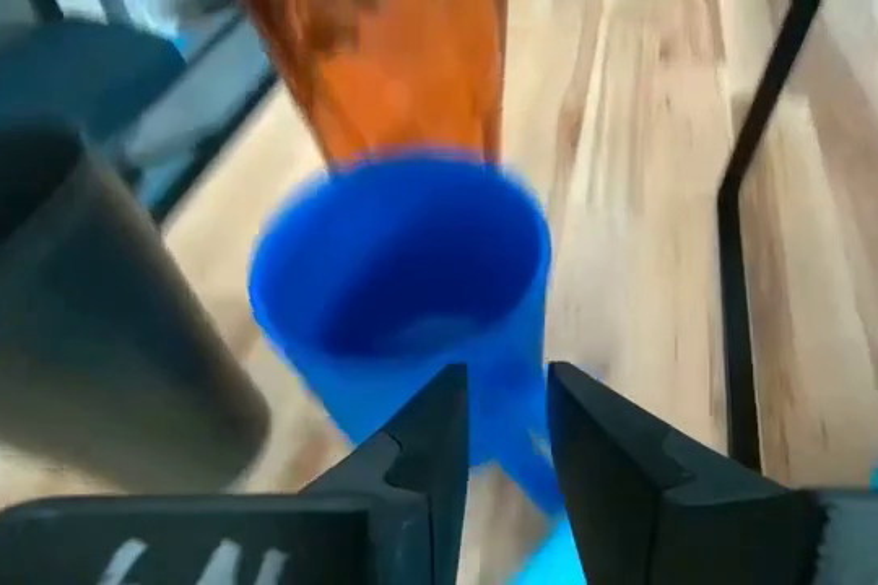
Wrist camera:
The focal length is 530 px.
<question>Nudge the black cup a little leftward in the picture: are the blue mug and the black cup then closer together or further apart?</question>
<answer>Further apart.</answer>
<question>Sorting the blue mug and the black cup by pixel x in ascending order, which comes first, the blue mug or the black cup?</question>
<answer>The black cup.</answer>
